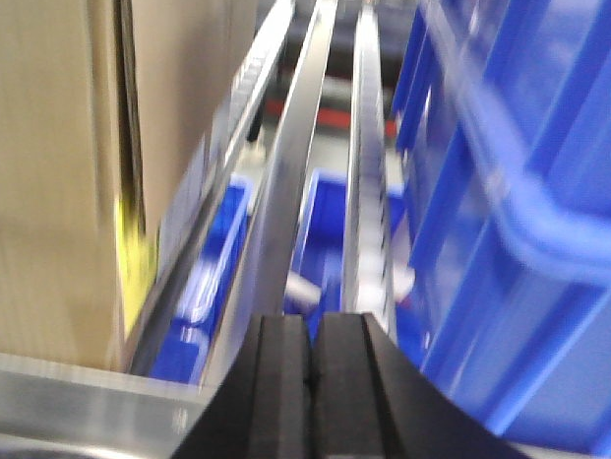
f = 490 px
Query: Find the real distance, not the image one, between point x=217, y=121 and point x=163, y=298. (Unit: cm) Answer in JSON.
Result: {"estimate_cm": 14.9}
Query: Distance of point x=254, y=237 from the lens, in cm? Answer in JSON.
Result: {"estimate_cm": 43.4}
Query: How far back from the lens is point x=217, y=121, in cm? Answer in JSON.
Result: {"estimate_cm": 39.3}
Query: point x=163, y=298 vs point x=511, y=60, which is further away
Answer in JSON.
Result: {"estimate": "point x=163, y=298"}
Query: I need the actual distance from point x=203, y=427 to point x=254, y=237, not the on-screen one. (Unit: cm) Answer in JSON.
Result: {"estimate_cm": 36.3}
Query: depth from camera for point x=368, y=117
(Unit: cm) Answer in JSON.
Result: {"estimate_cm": 55.0}
Query: Tell me the distance from the viewpoint to point x=203, y=427. (Unit: cm) Answer in JSON.
Result: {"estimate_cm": 7.3}
